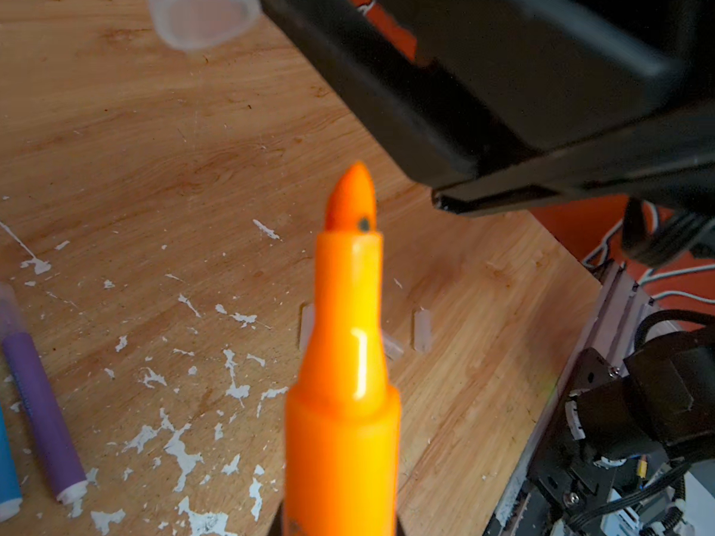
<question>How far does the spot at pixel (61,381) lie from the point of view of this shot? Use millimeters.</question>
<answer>233</answer>
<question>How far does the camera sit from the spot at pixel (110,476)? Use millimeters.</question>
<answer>220</answer>
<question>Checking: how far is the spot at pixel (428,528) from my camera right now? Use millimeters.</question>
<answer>290</answer>
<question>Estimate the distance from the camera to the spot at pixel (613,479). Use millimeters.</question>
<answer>393</answer>
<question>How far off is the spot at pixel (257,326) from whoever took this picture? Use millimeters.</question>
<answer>313</answer>
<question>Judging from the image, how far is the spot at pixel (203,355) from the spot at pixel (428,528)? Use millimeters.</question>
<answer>202</answer>
